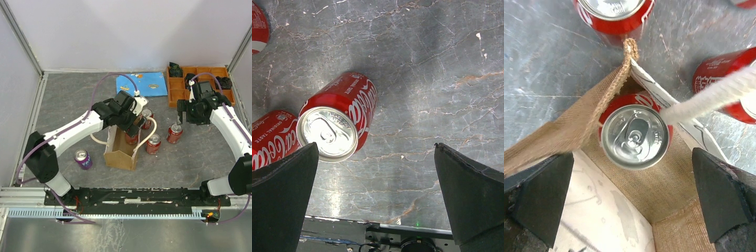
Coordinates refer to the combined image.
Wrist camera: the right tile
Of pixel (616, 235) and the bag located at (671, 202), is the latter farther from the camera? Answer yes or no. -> Yes.
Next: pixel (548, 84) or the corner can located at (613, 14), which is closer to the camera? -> The corner can located at (613, 14).
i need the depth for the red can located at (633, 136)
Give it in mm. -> 158mm.
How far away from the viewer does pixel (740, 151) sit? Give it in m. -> 0.284m.
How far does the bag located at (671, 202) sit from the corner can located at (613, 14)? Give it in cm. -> 25.9cm.
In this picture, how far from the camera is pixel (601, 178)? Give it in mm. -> 259mm.
